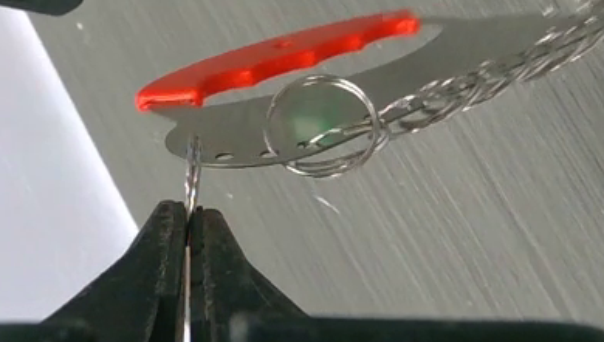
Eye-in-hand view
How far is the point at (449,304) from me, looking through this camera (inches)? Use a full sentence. From the viewpoint of this photo, the point at (449,304) is 19.5 in away.
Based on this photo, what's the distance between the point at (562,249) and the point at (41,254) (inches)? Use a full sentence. A straight line from the point at (562,249) to the point at (41,254) would be 22.3 in long.
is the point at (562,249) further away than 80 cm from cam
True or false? false
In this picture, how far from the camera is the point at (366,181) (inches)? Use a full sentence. Measured from the camera, the point at (366,181) is 19.8 in away.
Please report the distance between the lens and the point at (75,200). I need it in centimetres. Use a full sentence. The camera sees the point at (75,200) at a depth of 79.4 cm.
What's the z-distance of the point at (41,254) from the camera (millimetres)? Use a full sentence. Measured from the camera, the point at (41,254) is 753 mm away.
